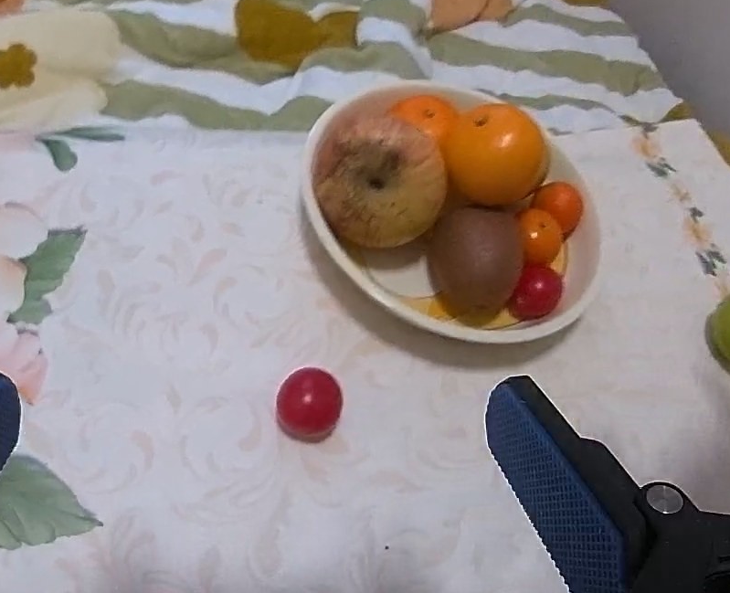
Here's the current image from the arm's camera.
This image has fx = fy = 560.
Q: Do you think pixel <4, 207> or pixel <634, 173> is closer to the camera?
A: Pixel <4, 207>.
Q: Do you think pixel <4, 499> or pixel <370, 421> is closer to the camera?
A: Pixel <4, 499>.
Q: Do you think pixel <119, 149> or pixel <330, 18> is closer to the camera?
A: Pixel <119, 149>.
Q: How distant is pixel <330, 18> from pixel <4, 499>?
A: About 29.4 inches.
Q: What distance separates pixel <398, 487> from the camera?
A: About 10.4 inches.
